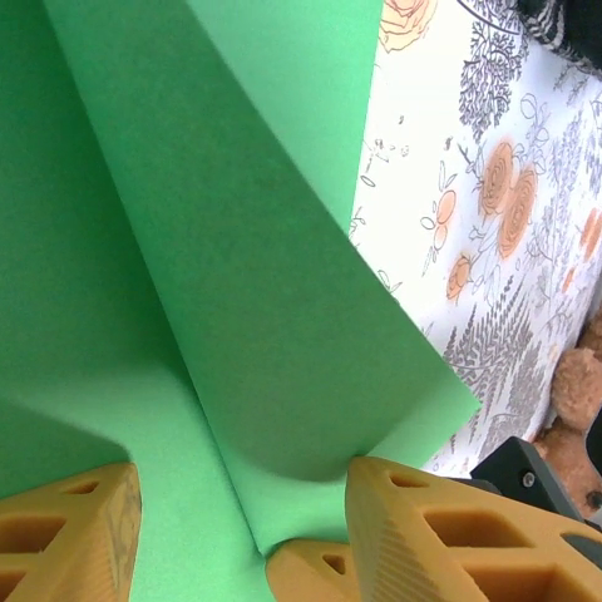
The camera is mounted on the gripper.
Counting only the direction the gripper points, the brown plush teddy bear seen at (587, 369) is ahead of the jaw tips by 0.289m.
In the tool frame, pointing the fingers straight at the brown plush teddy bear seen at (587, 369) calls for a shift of 0.300m to the right and 0.161m down.
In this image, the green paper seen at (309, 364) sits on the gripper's right.
